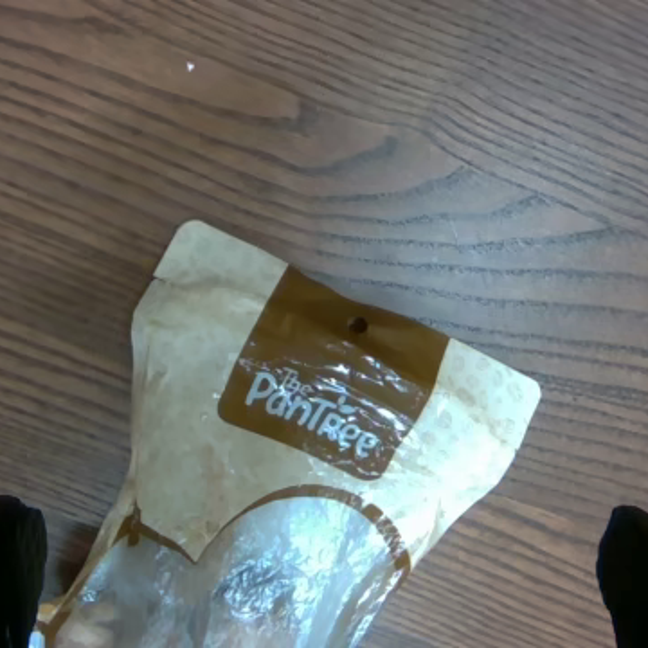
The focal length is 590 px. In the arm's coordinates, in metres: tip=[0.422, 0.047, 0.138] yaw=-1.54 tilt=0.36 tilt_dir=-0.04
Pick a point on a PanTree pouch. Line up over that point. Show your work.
PanTree pouch: pixel (328, 423)
Spot straight below the gripper: (306, 385)
Offset right in the picture ≈ 0.009 m
Offset up in the picture ≈ -0.015 m
Picture right, in the arm's axes = (cos(yaw), sin(yaw)) = (cos(-1.54), sin(-1.54)) = (0.031, -1.000)
Picture up, in the arm's axes = (-sin(yaw), cos(yaw)) = (1.000, 0.031)
Move = offset right · picture right + offset up · picture up = 0.009 · (0.031, -1.000) + (-0.015) · (1.000, 0.031) = (-0.015, -0.009) m
Goal = tip + move = (0.422, 0.047) + (-0.015, -0.009) = (0.407, 0.038) m
Length of the move = √((-0.015)² + (-0.009)²) = 0.017 m
Lined up already (within 0.02 m)? 0.017 < 0.02, so yes
